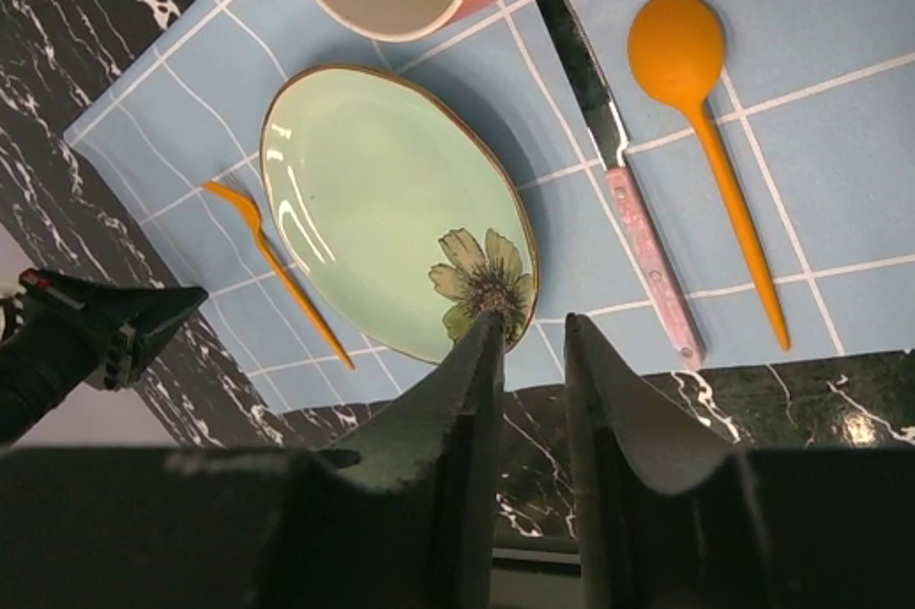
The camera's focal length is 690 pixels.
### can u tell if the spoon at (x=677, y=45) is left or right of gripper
right

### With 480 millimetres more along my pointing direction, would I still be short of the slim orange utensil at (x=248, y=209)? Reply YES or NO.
NO

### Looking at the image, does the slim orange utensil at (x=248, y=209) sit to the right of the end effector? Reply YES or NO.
NO

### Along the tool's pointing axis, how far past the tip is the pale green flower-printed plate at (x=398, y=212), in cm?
19.6 centimetres

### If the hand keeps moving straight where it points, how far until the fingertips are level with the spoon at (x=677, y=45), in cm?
15.2 centimetres

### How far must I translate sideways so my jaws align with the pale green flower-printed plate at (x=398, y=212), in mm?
left: 83 millimetres

